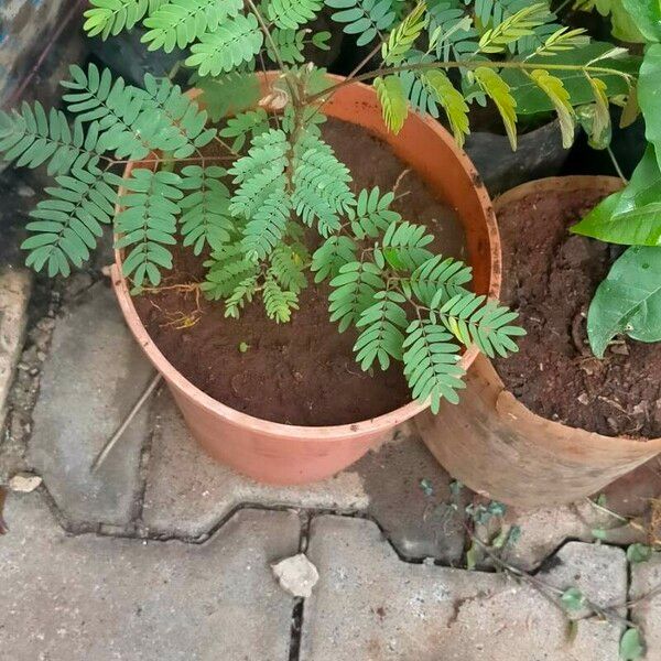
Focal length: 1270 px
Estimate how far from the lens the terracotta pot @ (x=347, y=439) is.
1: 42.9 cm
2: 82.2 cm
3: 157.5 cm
2
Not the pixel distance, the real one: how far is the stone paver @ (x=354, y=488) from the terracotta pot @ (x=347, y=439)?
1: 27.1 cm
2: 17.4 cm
2
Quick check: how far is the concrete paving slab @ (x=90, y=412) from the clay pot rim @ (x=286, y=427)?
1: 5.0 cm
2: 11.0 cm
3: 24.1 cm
3
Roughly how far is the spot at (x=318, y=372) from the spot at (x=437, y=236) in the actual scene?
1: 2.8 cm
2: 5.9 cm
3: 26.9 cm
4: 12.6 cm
4
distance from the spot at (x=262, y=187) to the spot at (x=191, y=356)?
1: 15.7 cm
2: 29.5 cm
1
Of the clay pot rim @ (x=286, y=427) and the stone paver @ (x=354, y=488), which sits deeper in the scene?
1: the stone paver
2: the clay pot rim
1
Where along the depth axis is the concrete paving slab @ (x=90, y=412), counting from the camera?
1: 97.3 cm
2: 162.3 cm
1
